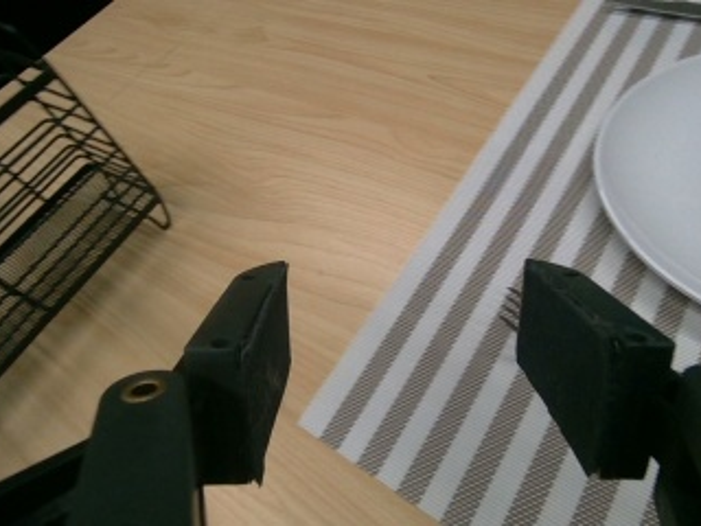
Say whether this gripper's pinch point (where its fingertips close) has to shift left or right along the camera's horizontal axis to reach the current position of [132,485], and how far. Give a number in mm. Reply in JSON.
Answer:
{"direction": "left", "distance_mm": 35}

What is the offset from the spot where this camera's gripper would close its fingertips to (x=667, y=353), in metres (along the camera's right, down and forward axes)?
(0.033, 0.004, -0.046)

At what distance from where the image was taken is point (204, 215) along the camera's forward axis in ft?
1.11

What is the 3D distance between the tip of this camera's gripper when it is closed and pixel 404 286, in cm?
16.1

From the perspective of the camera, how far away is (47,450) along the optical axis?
26.8 centimetres

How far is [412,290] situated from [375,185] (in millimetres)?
85

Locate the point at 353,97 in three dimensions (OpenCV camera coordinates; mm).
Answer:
(3, -128, 369)

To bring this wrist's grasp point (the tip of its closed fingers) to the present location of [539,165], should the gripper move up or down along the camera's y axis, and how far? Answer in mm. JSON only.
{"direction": "up", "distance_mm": 70}

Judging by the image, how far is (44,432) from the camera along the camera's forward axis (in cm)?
27.4

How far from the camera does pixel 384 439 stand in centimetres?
22.9

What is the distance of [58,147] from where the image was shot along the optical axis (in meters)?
0.42

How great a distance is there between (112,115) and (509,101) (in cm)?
34.0

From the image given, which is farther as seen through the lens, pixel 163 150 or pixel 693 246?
pixel 163 150

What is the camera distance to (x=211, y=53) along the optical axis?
449 mm

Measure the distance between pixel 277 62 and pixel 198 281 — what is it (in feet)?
0.72

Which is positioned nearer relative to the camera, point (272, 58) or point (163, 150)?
point (163, 150)

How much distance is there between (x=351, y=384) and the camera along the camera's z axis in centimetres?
24.8

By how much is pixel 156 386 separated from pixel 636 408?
0.07 m

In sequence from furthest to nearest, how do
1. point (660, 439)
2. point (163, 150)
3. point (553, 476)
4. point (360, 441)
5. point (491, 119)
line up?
point (163, 150) > point (491, 119) > point (360, 441) > point (553, 476) > point (660, 439)

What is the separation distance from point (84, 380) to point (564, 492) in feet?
0.88

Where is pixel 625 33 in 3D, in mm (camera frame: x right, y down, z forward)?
(202, -168, 340)

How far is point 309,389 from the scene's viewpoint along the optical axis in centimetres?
25.2

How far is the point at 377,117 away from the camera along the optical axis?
35.2cm

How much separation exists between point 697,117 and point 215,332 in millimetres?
325

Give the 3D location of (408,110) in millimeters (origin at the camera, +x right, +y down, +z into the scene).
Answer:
(43, -112, 348)

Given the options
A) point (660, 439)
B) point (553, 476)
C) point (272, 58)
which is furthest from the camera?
point (272, 58)

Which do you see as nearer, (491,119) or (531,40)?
(491,119)
